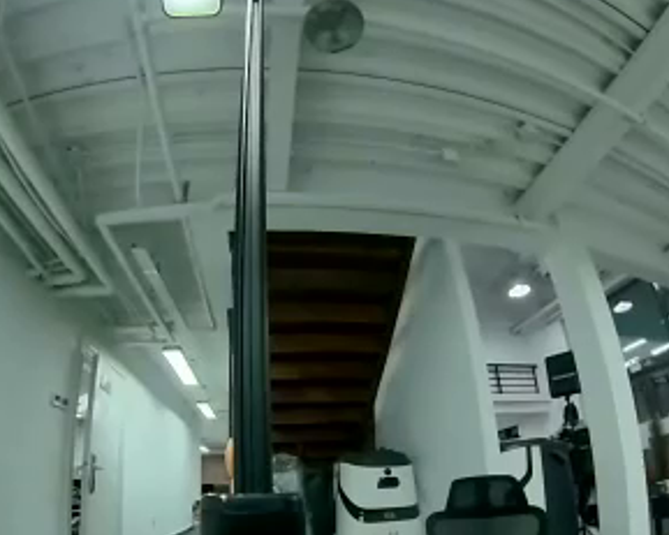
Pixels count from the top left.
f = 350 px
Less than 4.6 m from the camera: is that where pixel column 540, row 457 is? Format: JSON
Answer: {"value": true}
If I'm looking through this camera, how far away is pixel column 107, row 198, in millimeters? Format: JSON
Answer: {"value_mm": 2025}
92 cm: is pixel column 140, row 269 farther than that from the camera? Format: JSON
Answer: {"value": true}
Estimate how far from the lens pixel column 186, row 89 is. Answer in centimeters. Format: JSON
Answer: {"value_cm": 164.6}
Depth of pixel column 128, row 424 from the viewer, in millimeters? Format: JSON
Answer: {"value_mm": 2900}
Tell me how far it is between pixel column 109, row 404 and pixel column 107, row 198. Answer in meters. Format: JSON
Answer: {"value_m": 1.898}
